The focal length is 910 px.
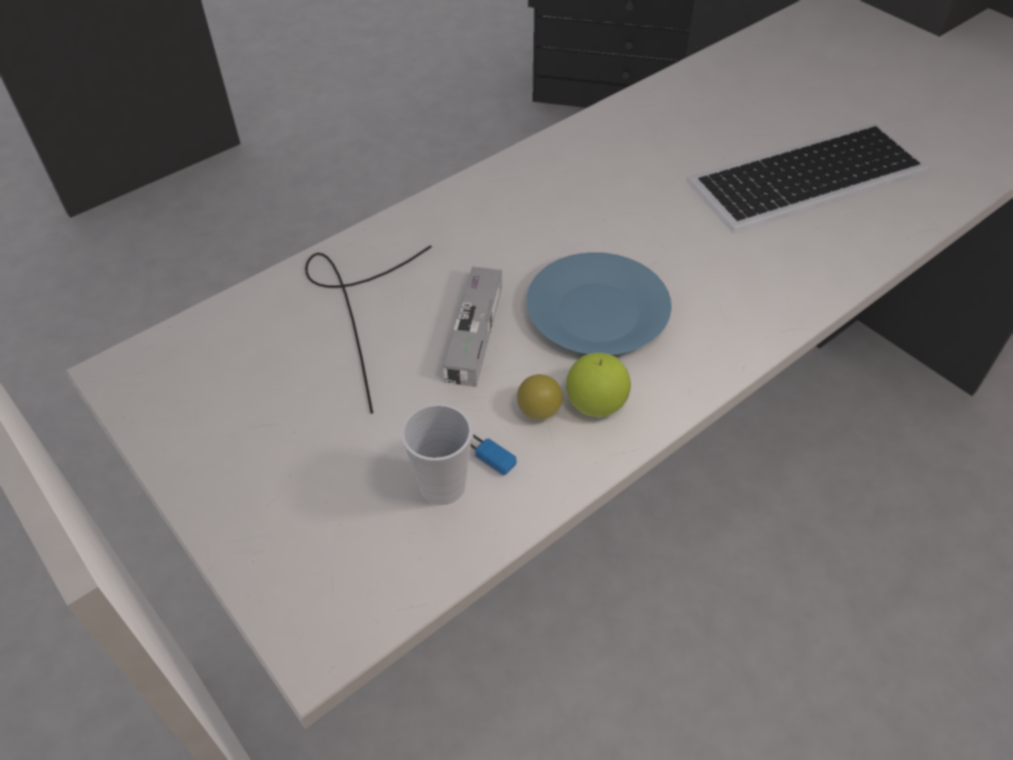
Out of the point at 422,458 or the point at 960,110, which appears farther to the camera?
the point at 960,110

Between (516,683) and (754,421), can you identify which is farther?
(754,421)

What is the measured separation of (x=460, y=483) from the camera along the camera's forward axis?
3.376 feet

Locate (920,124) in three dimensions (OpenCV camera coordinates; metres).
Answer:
(0.697, -0.430, 1.527)

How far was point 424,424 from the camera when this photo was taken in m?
1.02

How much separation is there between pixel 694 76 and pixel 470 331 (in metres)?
0.76

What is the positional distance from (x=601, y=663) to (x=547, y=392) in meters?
0.94

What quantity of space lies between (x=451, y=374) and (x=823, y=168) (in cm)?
70.7

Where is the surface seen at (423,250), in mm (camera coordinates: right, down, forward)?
(-121, -189, 1327)

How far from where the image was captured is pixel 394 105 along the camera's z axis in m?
3.12

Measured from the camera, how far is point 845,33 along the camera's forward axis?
171.8cm

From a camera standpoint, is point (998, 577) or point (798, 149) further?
point (998, 577)

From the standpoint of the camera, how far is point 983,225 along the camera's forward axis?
2.01 meters

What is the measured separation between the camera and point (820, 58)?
1660 mm

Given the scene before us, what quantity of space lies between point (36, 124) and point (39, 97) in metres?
0.08

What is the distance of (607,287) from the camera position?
1.27 metres

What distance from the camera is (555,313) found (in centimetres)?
124.2

